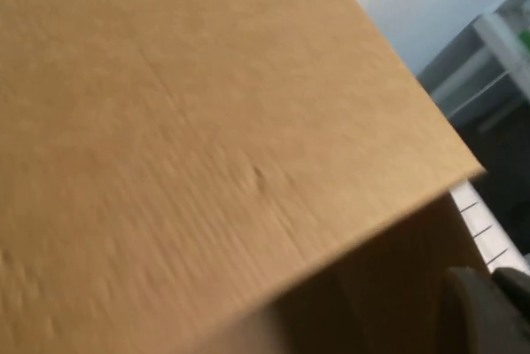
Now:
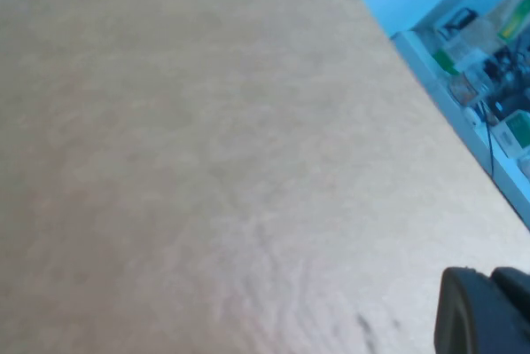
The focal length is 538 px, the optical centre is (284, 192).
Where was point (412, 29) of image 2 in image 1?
[497, 11]
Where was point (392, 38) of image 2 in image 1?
[473, 21]
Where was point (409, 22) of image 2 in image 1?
[492, 5]
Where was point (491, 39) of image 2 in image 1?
out of view
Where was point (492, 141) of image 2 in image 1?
out of view
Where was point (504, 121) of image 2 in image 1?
out of view
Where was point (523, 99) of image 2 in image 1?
out of view
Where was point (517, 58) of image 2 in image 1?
out of view
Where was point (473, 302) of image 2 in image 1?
on the gripper
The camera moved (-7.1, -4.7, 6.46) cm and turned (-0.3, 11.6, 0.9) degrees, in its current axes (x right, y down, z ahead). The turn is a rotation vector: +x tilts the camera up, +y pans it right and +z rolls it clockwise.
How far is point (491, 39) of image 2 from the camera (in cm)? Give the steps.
Match in image 1: out of view, so can't triangulate
Estimated depth ≈ 122.3 cm
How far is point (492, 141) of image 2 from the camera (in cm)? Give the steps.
Match in image 1: out of view, so can't triangulate
Estimated depth ≈ 113.7 cm
